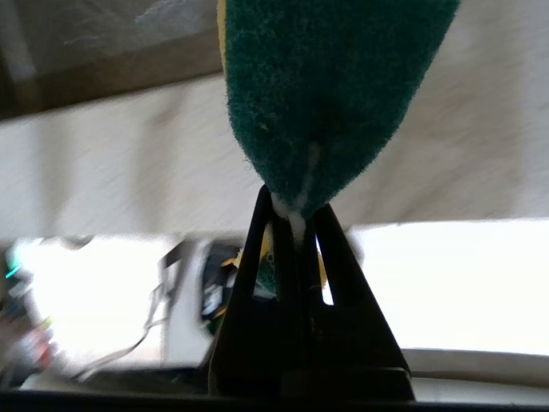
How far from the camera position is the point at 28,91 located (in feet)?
1.68

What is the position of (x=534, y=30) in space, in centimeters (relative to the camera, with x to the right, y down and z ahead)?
(11.9, -8.1, 17.4)

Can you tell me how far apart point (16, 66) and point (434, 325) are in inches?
48.12

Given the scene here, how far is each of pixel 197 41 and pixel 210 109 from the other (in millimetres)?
254

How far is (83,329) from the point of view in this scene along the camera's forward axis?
156.8 centimetres

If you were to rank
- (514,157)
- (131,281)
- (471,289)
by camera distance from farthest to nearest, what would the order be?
(131,281) > (471,289) > (514,157)

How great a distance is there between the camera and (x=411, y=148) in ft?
0.65

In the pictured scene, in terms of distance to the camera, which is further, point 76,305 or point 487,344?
point 76,305

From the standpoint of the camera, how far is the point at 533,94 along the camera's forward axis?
7.04 inches

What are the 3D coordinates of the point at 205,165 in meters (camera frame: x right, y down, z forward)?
(-0.045, -0.026, 0.233)

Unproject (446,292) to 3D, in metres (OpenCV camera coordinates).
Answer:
(0.512, 0.259, 1.121)

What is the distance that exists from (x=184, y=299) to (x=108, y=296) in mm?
571

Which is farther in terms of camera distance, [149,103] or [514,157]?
[149,103]

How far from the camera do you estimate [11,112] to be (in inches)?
20.28

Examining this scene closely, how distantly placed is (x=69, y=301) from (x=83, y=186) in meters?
1.54

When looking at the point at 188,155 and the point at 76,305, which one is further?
the point at 76,305

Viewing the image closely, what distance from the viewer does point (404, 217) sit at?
0.692ft

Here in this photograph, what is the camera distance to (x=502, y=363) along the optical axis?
113.2 cm

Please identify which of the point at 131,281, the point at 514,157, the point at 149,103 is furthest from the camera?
the point at 131,281

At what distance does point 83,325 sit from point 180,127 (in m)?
1.65

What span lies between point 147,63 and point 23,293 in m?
1.62

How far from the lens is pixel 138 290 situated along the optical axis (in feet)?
4.69

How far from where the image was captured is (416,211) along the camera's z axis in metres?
0.21
